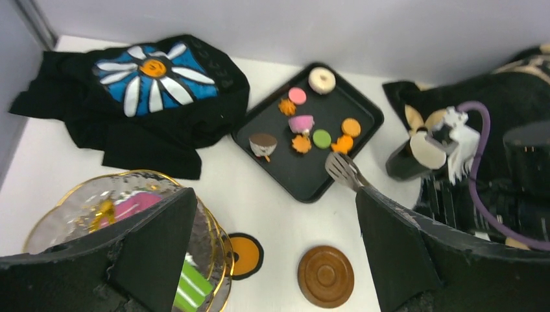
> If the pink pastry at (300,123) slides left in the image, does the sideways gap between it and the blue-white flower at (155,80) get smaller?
yes
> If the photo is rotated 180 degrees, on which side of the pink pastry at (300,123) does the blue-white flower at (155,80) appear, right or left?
right
